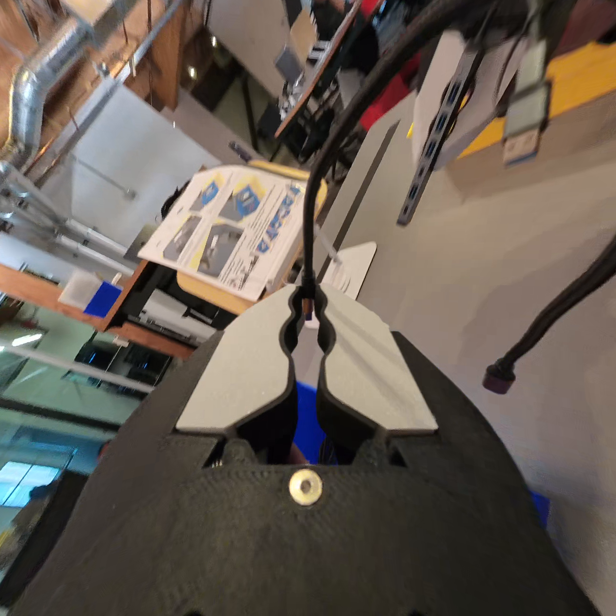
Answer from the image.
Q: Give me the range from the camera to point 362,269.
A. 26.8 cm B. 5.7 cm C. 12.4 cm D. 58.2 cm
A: D
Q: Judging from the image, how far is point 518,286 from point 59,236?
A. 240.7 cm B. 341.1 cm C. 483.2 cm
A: C
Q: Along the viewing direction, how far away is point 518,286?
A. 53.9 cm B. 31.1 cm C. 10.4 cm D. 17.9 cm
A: B
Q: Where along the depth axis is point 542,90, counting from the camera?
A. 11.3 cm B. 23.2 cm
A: A
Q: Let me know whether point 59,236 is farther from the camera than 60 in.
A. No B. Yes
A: B
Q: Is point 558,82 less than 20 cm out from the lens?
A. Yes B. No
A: B
